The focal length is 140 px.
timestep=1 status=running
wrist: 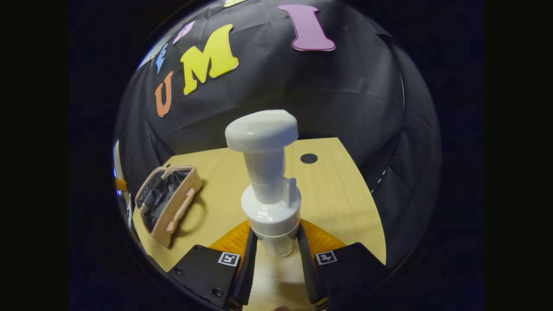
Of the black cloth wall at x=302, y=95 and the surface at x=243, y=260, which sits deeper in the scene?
Looks like the black cloth wall at x=302, y=95.
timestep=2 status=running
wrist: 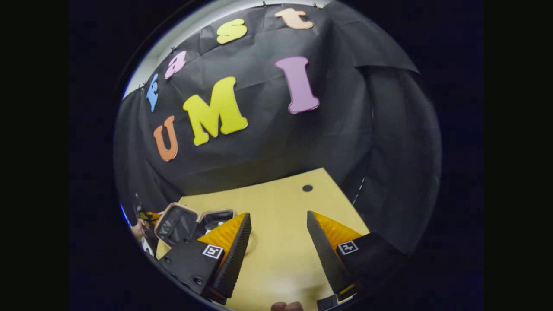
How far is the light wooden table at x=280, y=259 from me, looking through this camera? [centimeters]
About 40.1 centimeters from the camera.
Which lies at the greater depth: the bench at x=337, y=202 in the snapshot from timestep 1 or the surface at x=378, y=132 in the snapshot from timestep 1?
That's the surface at x=378, y=132 in the snapshot from timestep 1.
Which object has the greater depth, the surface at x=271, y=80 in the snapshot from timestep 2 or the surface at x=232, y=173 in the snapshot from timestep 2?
The surface at x=232, y=173 in the snapshot from timestep 2 sits farther back.
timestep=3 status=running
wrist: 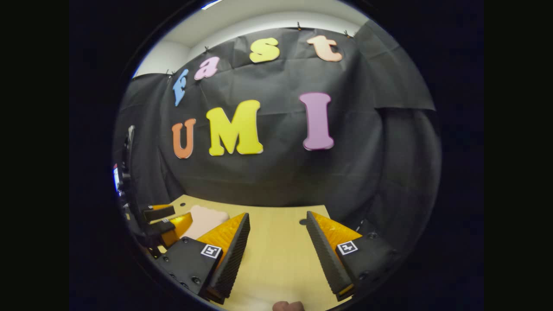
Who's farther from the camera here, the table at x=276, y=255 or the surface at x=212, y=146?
I think the surface at x=212, y=146.
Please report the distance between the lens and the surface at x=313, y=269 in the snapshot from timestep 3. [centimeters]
Depth: 37.6 centimeters.
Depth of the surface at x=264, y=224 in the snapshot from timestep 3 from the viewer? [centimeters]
Roughly 66.8 centimeters.
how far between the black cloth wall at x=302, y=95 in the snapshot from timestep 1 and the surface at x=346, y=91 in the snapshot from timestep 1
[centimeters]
roughly 17.7 centimeters
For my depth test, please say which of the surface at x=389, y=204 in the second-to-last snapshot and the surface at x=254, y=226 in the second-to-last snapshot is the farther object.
The more distant is the surface at x=389, y=204 in the second-to-last snapshot.
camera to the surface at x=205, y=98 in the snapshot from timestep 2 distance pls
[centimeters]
It's roughly 55.3 centimeters from the lens.
